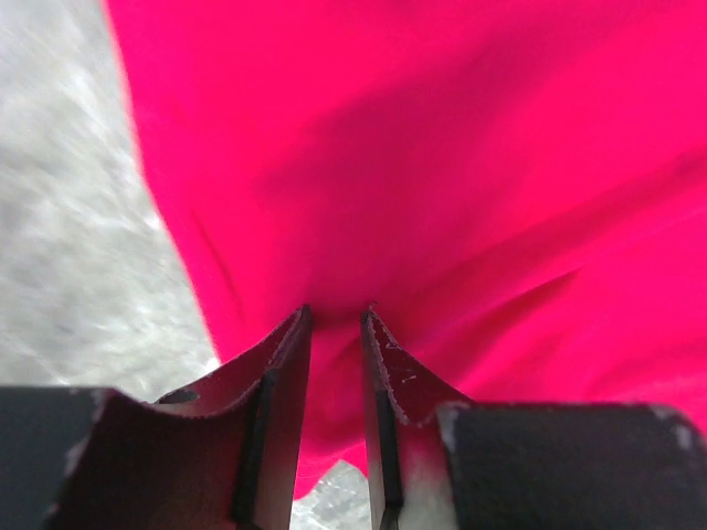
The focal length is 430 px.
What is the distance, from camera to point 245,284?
5.52 inches

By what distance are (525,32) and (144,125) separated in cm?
10.6

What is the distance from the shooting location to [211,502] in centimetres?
6.0

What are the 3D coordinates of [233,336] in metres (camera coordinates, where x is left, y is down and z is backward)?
(0.041, 0.024, -0.151)

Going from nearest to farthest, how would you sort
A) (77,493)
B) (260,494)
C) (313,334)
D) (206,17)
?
(77,493)
(260,494)
(206,17)
(313,334)

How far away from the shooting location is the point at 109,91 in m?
0.119

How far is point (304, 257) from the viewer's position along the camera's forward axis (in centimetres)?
13.7

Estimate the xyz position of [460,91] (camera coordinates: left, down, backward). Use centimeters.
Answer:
(-3.0, -4.9, -11.8)

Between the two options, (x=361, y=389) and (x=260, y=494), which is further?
(x=361, y=389)

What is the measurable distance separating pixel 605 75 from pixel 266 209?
0.103m

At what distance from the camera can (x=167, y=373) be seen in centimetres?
16.5

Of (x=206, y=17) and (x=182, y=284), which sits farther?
(x=182, y=284)

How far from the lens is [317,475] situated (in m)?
0.186

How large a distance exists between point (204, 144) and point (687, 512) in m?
0.123

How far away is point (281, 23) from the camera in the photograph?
10.8 cm

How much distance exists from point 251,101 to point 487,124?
6.6 centimetres

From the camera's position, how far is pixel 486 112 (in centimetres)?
12.1

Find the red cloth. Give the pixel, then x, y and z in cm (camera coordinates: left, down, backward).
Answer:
[442,144], at (-2.6, -3.6, -12.5)
